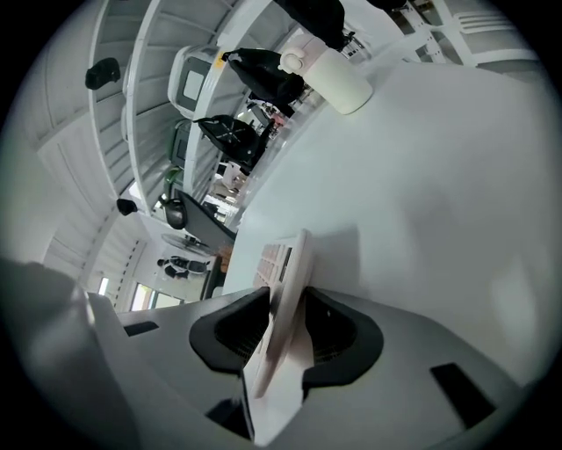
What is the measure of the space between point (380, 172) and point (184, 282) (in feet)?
13.262

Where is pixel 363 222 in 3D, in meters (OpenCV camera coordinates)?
(0.061, -0.001, 0.095)

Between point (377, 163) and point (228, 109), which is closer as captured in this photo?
point (377, 163)

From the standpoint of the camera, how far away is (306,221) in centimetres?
16.1

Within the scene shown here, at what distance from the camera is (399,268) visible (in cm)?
6.1

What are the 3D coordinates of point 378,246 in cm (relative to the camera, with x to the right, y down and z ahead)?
(6.2, 1.5, 7.9)

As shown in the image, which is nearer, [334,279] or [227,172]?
[334,279]

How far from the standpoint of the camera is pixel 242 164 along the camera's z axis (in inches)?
56.68

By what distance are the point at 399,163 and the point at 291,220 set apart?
14.8 centimetres

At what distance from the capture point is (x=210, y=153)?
81.7 centimetres

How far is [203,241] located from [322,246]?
104.9cm

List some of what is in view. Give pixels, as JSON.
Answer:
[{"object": "calculator", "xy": [283, 294]}]

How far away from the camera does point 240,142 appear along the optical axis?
0.449m

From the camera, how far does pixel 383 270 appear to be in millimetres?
70

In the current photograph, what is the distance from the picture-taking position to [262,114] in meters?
1.474

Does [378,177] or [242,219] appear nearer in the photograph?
[378,177]

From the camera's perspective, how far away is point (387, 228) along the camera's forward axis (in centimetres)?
7.7

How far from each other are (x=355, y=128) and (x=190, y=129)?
2.044 feet
